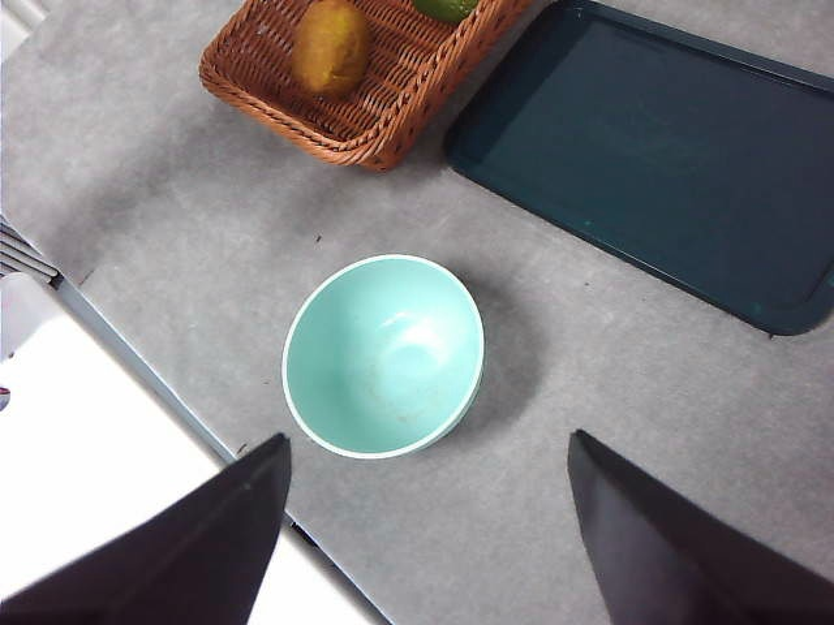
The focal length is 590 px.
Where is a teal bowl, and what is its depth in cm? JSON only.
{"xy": [383, 365], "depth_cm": 38.1}
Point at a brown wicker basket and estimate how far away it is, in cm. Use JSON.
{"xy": [430, 61], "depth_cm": 38.5}
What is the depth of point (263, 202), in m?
0.467
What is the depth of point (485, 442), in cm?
34.9
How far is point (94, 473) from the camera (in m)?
0.415
